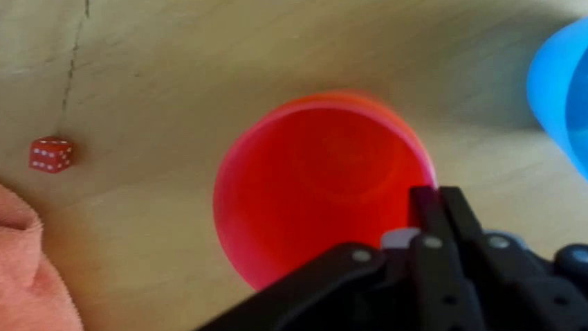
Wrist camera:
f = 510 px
Operator: Quick one: how much further out is the spot at (124, 242) than the pink cup at pixel (317, 193) in m? Just the number.
Robot: 0.053
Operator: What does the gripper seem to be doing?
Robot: grasping or releasing a red cup
Operator: Compare the depth of the spot at (452, 277) and the spot at (177, 35); which is closer to the camera?
Robot: spot at (452, 277)
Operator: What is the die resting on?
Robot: a light wooden-looking surface
Operator: For the log: distance between the pink cup at pixel (317, 193) and the spot at (171, 133) in m? Just the number.
Robot: 0.091
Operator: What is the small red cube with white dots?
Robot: a die
Operator: How far away does the spot at (492, 106) sit from the point where this was shot in m? Just the number.
Robot: 0.256
